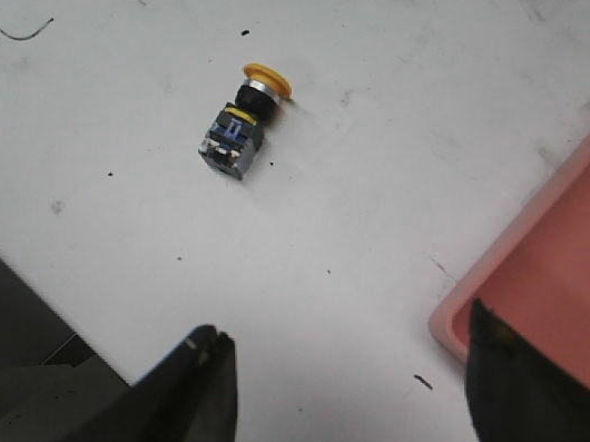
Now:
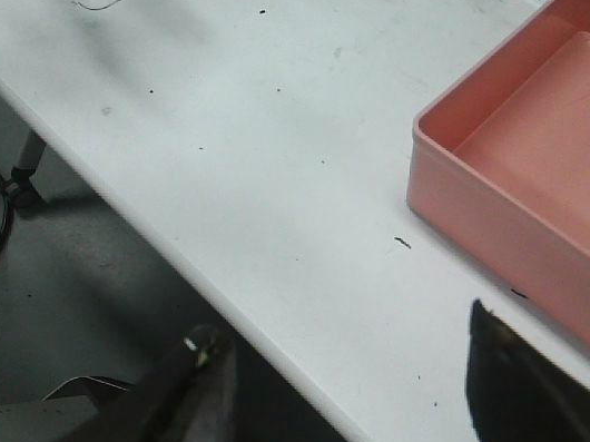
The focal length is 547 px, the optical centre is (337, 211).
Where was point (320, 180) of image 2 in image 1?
[326, 298]
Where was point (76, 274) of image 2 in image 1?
hidden
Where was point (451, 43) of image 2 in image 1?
[495, 77]
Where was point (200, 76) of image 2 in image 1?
[171, 145]
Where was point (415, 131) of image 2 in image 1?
[448, 340]
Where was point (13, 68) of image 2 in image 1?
out of view
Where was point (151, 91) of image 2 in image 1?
[111, 174]
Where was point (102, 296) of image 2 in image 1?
hidden
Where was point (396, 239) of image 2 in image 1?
[415, 378]
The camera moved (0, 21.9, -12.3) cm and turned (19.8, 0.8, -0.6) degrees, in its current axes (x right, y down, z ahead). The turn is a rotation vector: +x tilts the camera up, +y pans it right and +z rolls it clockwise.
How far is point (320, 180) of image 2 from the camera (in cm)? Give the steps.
Match in image 1: (326, 298)
Lens distortion: small
Corrected for the turn = (326, 298) rotated by (-19.8, -0.8, 0.6) degrees = (314, 512)
Disparity in y = 512 - 180 = 332 px
Pixels from centre = 512 - 211 = 301 px
Depth = (focal length * move down - pixels from centre * move ahead) / disparity = (547 * 21.9 - 301 * (-12.3)) / 332 = (11979.3 - (-3702.3)) / 332 = 15681.6 / 332 = 47.2 cm
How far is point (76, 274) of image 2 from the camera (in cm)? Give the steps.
Match in image 1: hidden, so can't triangulate
Depth ≈ 122.8 cm
